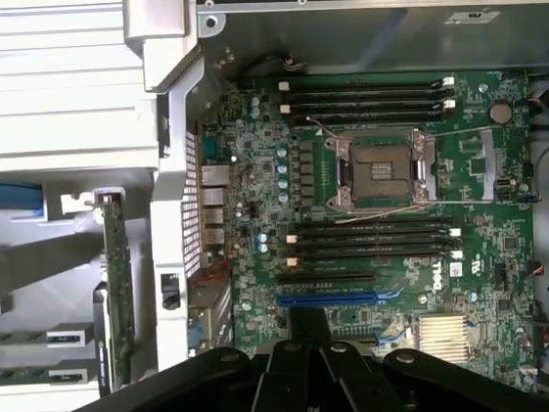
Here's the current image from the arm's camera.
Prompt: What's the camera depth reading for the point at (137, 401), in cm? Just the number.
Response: 8.2

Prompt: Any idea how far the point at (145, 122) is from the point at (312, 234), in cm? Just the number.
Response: 18.6

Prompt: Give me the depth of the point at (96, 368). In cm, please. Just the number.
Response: 36.4

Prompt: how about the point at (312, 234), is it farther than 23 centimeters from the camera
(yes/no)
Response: Yes.

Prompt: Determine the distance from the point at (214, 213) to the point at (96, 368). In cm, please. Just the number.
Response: 18.9

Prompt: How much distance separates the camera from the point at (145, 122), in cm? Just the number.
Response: 22.0

